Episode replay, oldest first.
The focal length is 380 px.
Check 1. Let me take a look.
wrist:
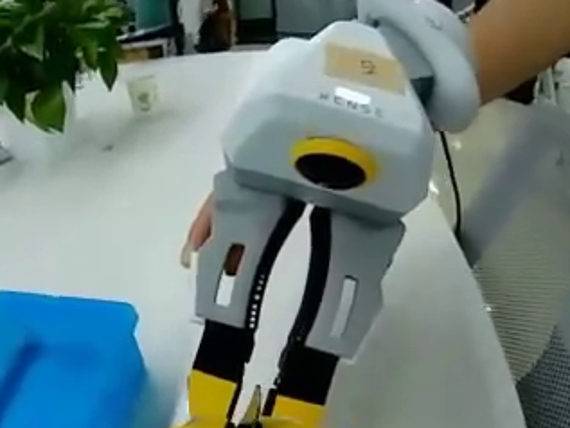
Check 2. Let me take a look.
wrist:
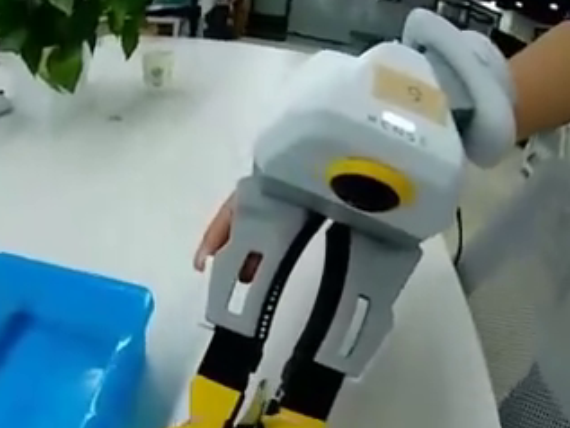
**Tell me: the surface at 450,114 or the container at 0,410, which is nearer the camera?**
the surface at 450,114

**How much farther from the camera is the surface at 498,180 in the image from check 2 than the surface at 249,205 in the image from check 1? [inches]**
113.2 inches

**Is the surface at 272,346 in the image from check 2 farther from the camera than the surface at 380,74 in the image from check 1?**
yep

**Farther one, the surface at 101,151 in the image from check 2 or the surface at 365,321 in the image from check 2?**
the surface at 101,151 in the image from check 2

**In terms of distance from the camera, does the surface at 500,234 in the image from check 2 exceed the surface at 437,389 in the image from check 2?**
yep

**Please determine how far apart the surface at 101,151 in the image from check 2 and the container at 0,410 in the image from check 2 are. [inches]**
14.5 inches

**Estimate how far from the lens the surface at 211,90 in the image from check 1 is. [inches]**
36.2 inches

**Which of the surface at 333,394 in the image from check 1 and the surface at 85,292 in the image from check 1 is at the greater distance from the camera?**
the surface at 85,292 in the image from check 1

